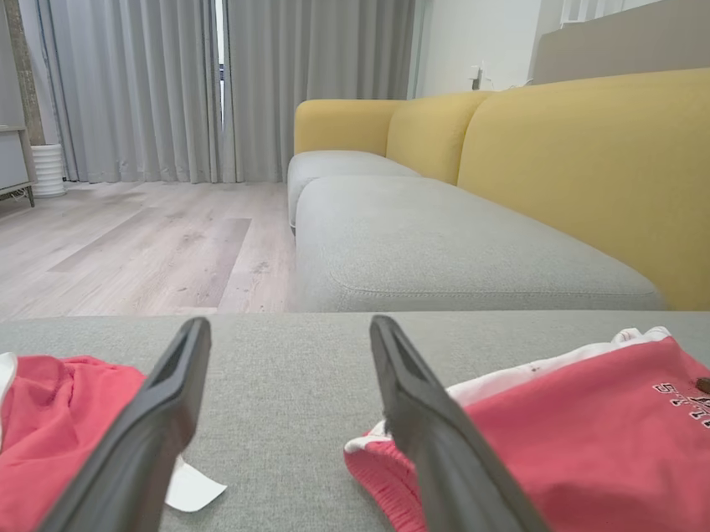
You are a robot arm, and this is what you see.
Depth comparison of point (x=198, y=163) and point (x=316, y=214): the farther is point (x=198, y=163).
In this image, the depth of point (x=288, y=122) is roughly 11.4 feet.
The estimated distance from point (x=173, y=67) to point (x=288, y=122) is 3.3 feet.
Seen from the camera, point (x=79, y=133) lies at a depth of 10.4 feet.
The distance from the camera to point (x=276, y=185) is 11.4 feet.
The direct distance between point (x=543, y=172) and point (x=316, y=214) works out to 1.9 feet.
